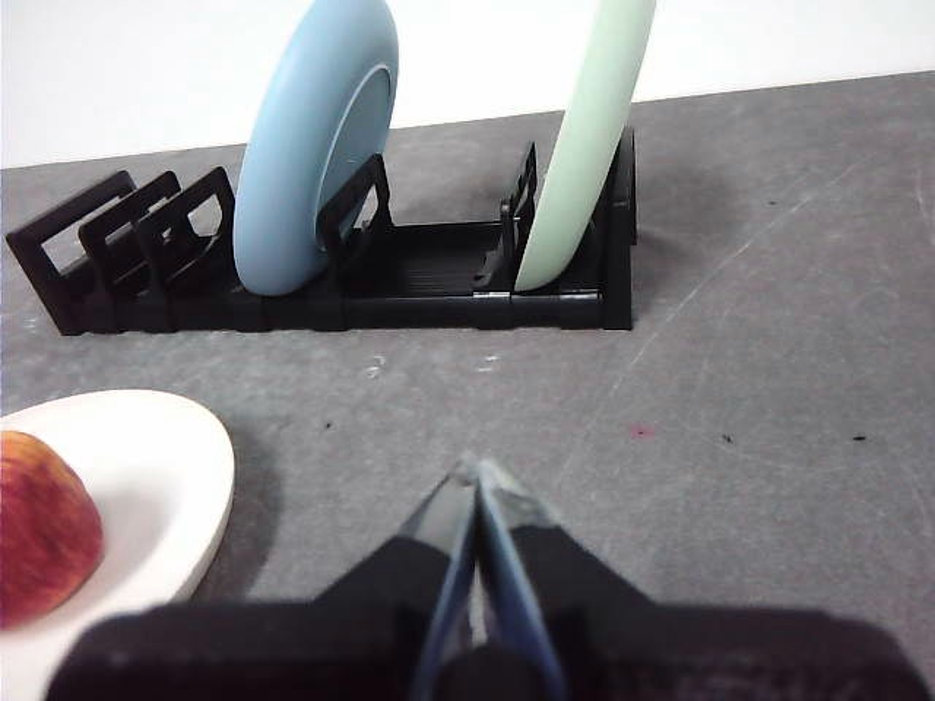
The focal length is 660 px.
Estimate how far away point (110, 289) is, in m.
0.45
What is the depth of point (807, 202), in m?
0.47
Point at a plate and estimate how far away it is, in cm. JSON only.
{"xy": [151, 453], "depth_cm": 33.0}
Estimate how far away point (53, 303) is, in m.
0.46
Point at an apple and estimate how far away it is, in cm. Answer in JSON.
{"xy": [50, 519], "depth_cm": 25.3}
